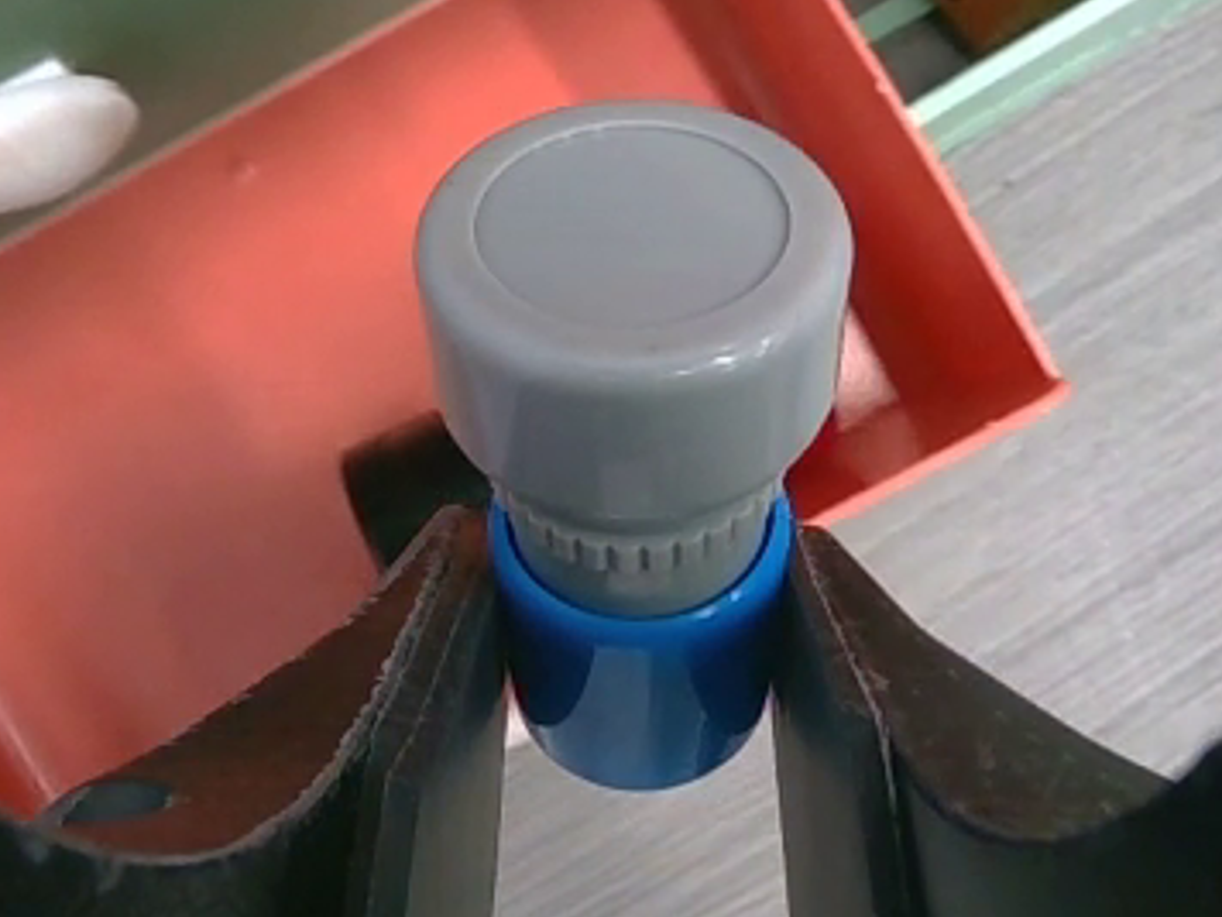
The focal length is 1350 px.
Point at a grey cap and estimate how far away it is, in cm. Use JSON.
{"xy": [633, 269], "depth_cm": 9.5}
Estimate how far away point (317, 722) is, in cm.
8.4
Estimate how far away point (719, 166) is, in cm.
10.2
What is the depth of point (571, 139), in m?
0.105
